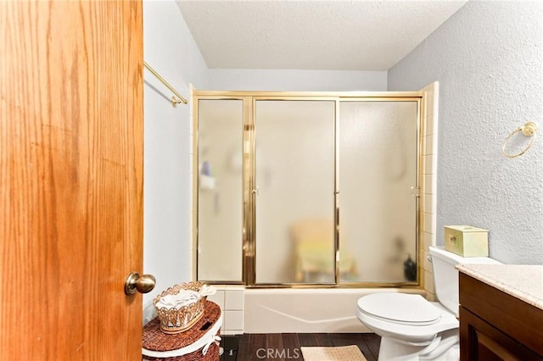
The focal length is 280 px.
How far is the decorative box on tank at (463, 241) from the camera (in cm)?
157.8
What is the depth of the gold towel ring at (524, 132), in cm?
133.6
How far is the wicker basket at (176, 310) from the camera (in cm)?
125.4
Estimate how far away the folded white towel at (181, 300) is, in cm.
130.3
